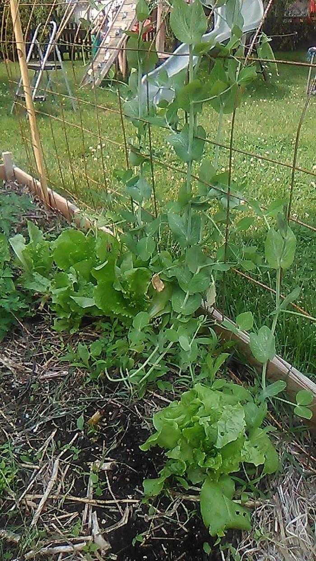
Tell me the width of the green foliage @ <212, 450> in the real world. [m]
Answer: 0.22
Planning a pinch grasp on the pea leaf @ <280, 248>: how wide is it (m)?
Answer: 0.05
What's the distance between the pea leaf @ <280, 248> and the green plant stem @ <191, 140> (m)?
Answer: 0.27
